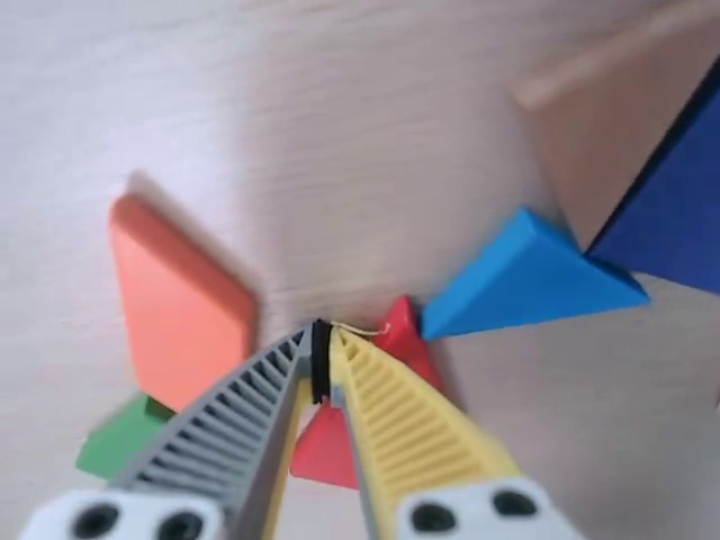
Of the spot at pixel (84, 341) and the spot at pixel (656, 278), the one farther from the camera is the spot at pixel (84, 341).
The distance between the lens and the spot at pixel (716, 366) is 105mm.
Checking the spot at pixel (495, 345) against the spot at pixel (336, 506), the farther from the camera turns out to be the spot at pixel (336, 506).
The 3D distance between the spot at pixel (495, 345) and the spot at pixel (716, 366) comes to 49mm.
The spot at pixel (215, 206) sits 93mm from the camera.
Measured point to point, the spot at pixel (656, 278) and the spot at pixel (84, 341) are 118mm apart.
